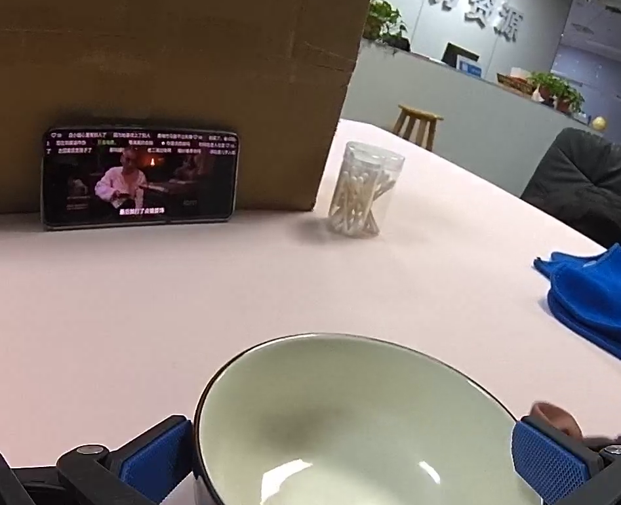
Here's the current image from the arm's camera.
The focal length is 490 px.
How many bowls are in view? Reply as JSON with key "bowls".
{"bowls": 1}

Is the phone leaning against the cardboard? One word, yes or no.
Yes

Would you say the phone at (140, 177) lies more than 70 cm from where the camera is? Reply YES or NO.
NO

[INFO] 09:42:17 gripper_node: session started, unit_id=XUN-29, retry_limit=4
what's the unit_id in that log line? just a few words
XUN-29

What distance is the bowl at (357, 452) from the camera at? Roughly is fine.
It's 18 cm away.

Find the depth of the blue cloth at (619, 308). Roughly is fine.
The depth is 39 cm.

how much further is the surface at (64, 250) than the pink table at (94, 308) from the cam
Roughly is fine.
About 5 cm further away.

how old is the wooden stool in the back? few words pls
Can't tell from the photo

